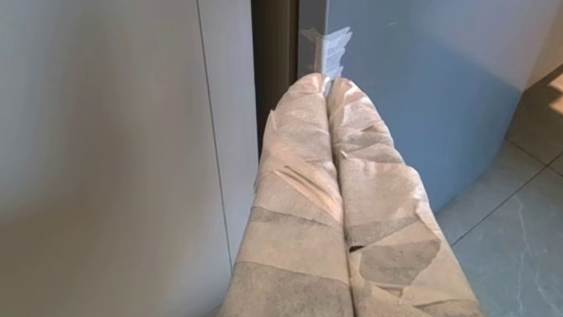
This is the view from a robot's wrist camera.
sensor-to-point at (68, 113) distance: 528 millimeters
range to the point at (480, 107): 1025 millimeters
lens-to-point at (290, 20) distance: 622 millimeters
